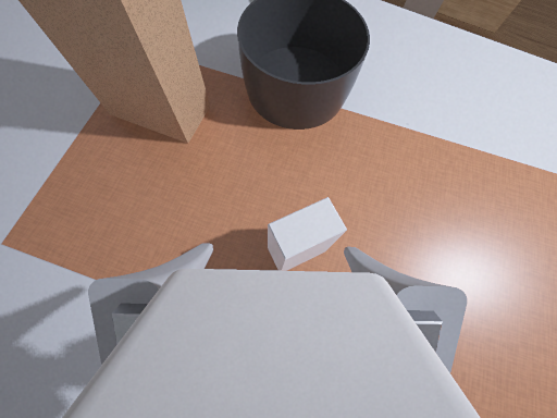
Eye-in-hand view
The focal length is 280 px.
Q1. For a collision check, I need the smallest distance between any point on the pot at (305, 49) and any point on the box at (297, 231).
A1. 108 mm.

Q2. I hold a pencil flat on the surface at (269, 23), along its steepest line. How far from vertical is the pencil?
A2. 2°.

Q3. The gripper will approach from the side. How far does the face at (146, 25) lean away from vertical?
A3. 0°.

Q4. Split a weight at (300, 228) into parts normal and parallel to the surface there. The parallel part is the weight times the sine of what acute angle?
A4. 0°.

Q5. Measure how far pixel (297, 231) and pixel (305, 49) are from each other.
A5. 261 mm.

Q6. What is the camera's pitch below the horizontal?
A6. 70°.

